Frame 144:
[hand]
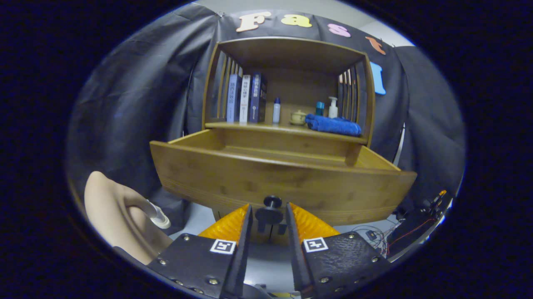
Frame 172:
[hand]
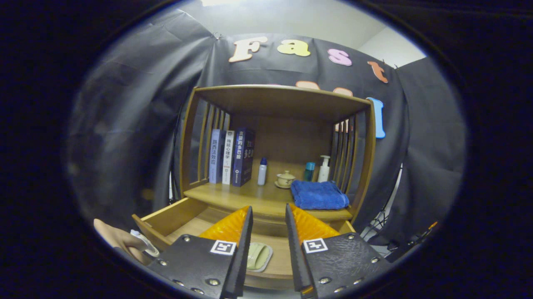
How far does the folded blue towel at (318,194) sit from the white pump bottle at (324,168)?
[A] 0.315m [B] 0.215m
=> [B] 0.215m
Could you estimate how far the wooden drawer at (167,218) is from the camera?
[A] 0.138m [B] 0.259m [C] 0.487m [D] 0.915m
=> [B] 0.259m
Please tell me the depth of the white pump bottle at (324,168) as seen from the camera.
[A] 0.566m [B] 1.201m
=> [A] 0.566m
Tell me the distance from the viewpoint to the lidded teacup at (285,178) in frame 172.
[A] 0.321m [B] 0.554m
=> [B] 0.554m
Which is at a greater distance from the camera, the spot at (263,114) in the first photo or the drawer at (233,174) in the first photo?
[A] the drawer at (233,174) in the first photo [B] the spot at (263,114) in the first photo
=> [B] the spot at (263,114) in the first photo
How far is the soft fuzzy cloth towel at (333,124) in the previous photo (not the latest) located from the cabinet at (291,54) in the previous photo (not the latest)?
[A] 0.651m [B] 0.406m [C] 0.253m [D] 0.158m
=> [B] 0.406m
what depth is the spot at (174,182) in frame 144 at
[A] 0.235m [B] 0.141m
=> [A] 0.235m
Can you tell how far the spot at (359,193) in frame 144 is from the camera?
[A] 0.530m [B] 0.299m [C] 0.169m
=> [C] 0.169m
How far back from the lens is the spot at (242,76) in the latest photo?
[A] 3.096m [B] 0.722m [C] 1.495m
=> [B] 0.722m
